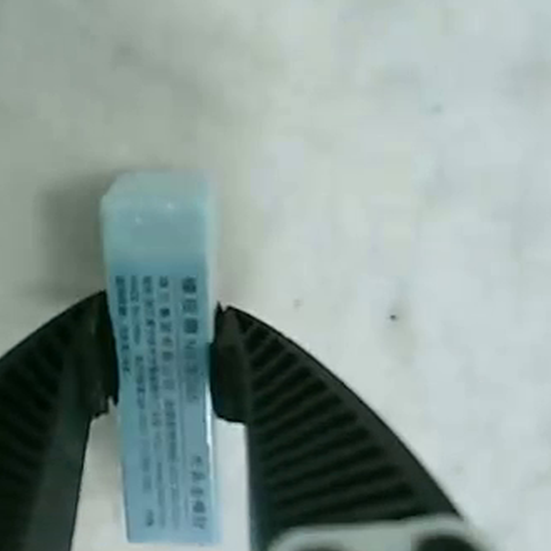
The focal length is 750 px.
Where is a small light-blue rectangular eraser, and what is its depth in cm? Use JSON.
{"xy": [156, 254], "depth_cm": 11.5}
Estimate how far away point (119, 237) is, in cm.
11.5
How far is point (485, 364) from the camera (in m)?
0.135
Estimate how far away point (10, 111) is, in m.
0.122
